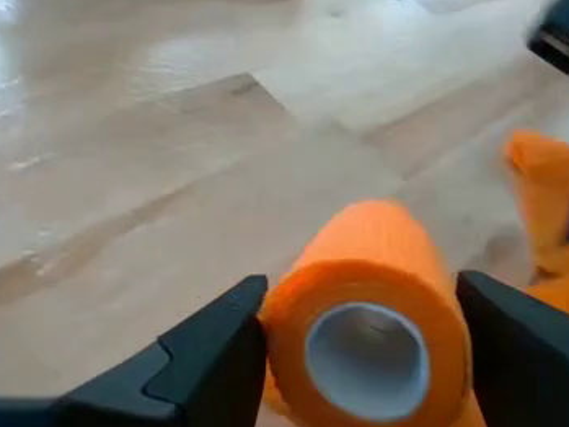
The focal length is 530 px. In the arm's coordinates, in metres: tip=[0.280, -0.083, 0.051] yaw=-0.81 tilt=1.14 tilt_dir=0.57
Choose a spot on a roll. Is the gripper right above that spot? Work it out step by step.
Roll: pixel (364, 334)
Where the gripper would land: (259, 408)
Offset right in the picture ≈ -0.004 m
Offset up in the picture ≈ -0.014 m, ignoring height (the point only appears above the landing spot because of the viewpoint)
Picture right, in the arm's axes = (cos(yaw), sin(yaw)) = (cos(-0.81), sin(-0.81)) = (0.689, -0.724)
Picture up, in the arm's axes = (-sin(yaw), cos(yaw)) = (0.724, 0.689)
Move = offset right · picture right + offset up · picture up = -0.004 · (0.689, -0.724) + (-0.014) · (0.724, 0.689) = (-0.013, -0.007) m
Target = tip + move = (0.280, -0.083) + (-0.013, -0.007) = (0.267, -0.090) m
Distance to move = √((-0.013)² + (-0.007)²) = 0.015 m
Lined up (within 0.02 m)? 0.015 < 0.02, so yes
